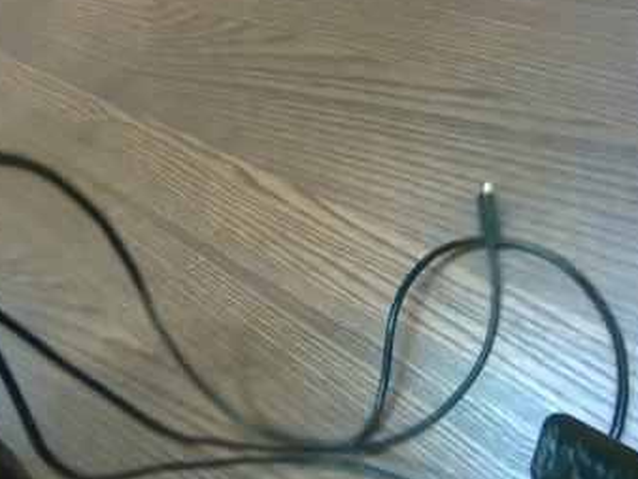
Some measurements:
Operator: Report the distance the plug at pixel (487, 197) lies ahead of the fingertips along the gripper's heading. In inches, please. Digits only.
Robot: 11.6
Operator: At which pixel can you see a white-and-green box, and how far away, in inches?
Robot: not in the image
